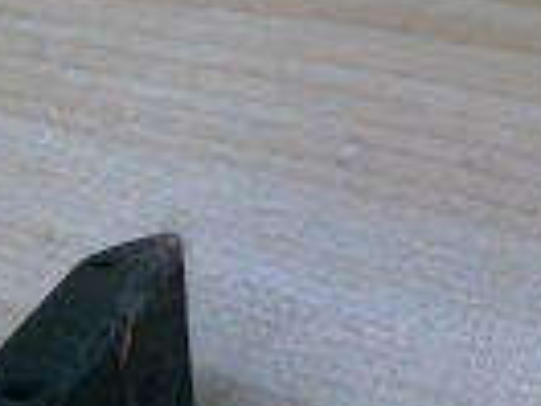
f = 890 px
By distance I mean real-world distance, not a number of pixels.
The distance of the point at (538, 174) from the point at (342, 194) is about 3 cm.
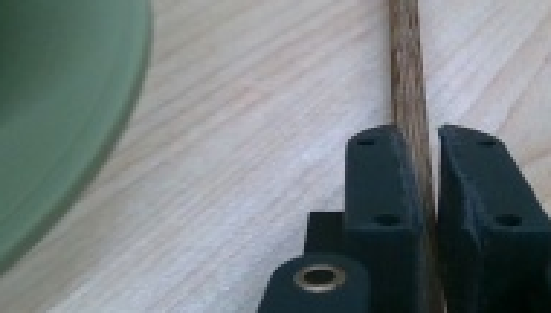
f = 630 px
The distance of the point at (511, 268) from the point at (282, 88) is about 8 cm.
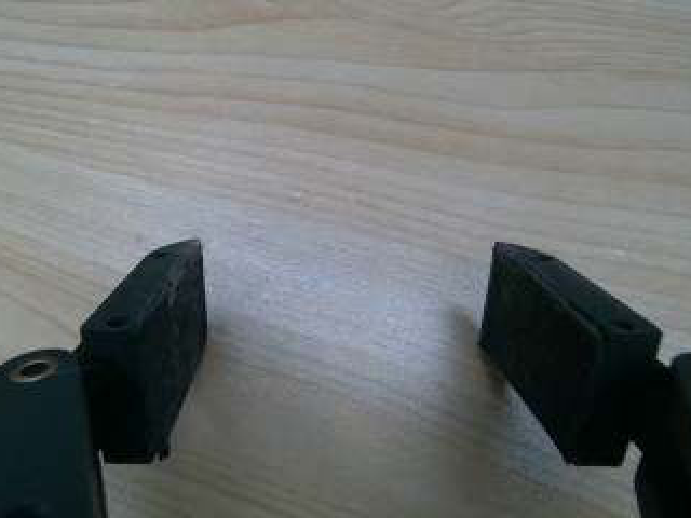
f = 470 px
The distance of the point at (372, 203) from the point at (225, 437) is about 7 cm.
